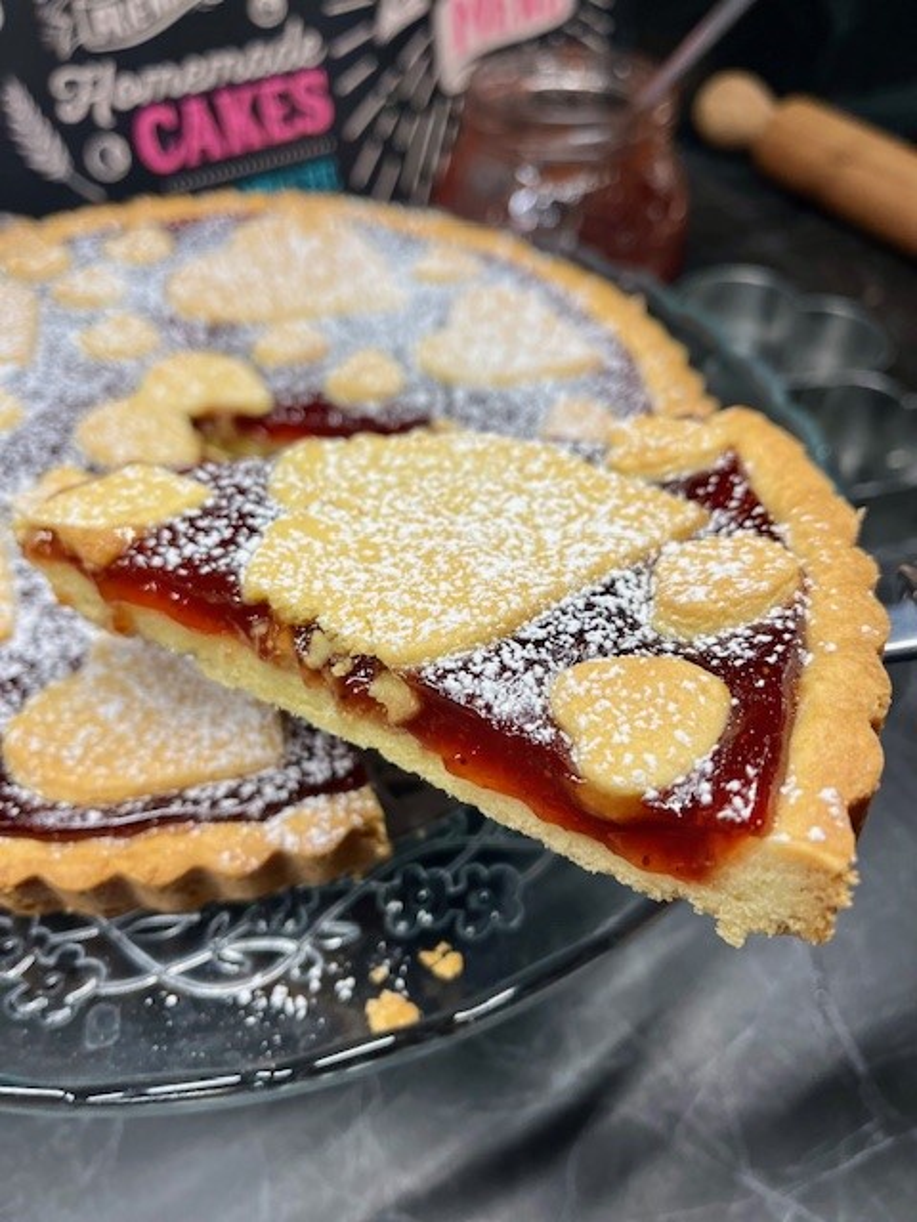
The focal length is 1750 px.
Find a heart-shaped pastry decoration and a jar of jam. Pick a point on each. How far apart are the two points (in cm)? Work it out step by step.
Heart-shaped pastry decoration: at (283, 273), depth: about 40.3 cm
Jar of jam: at (570, 155), depth: about 42.9 cm
Gap in the image plane: about 7.6 cm
Depth gap = 42.9 - 40.3 = 2.6 cm
Distance = sqrt(gap in the image plane^2 + depth gap^2) = sqrt(7.6^2 + 2.6^2) = 8.0 cm
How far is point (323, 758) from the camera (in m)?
0.304
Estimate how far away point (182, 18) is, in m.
0.418
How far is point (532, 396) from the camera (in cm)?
37.0
